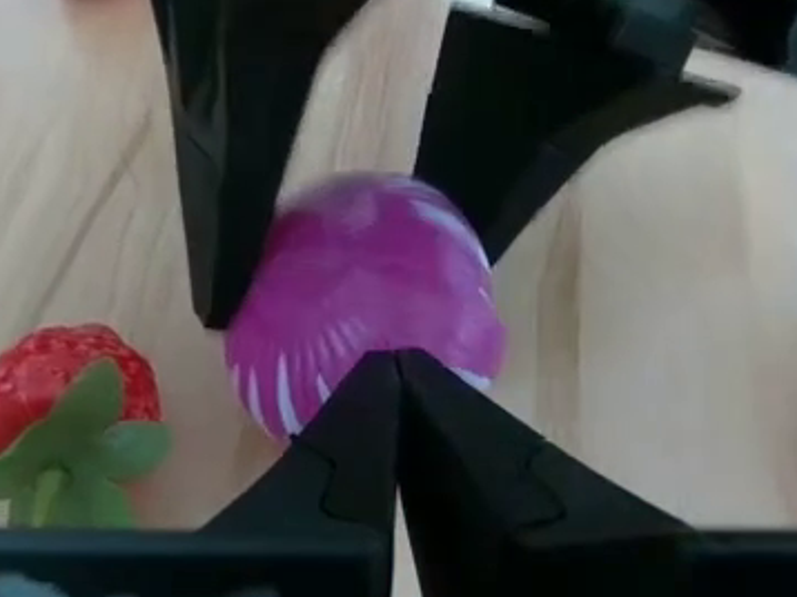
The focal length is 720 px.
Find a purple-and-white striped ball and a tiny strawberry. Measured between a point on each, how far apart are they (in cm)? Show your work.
Purple-and-white striped ball: pixel (375, 270), depth ~ 11.9 cm
Tiny strawberry: pixel (74, 437), depth ~ 11.8 cm
Difference in the image plane ~ 5.7 cm
Depth difference = 11.9 - 11.8 = 0.1 cm
Total distance = sqrt(difference in the image plane**2 + depth difference**2) = sqrt(5.7**2 + 0.1**2) = 5.7 cm
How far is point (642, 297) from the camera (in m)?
0.179
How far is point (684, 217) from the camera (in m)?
0.197
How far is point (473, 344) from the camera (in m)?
0.120
